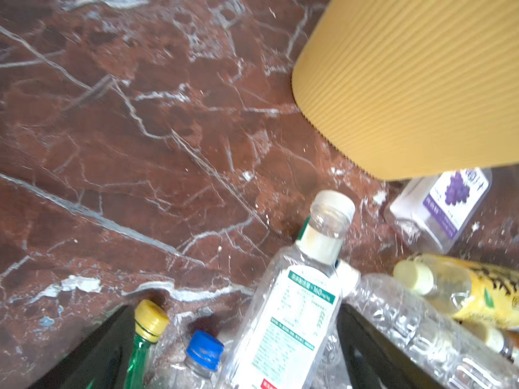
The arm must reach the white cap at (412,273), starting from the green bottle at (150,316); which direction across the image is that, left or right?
Right
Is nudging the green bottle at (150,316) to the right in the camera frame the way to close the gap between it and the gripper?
Yes
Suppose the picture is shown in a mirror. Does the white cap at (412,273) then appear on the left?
Yes
